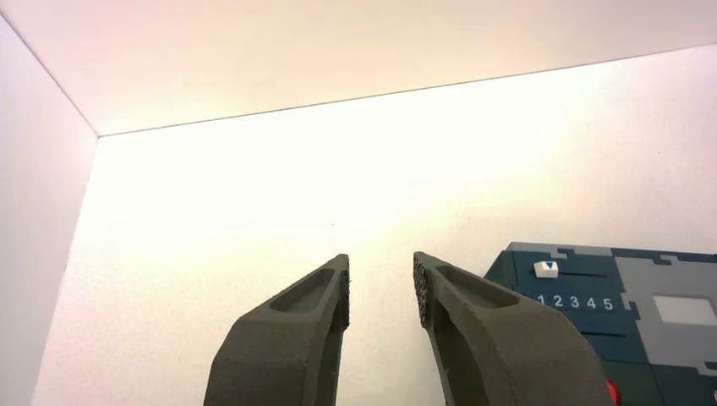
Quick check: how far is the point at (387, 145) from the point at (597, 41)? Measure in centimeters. 38.2 cm
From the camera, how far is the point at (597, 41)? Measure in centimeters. That's 57.4 cm.
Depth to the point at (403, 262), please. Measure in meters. Depth: 0.425 m.
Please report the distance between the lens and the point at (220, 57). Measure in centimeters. That's 49.2 cm.
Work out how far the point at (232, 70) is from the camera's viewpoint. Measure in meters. Maybe 0.509 m.
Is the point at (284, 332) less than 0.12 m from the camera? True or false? true
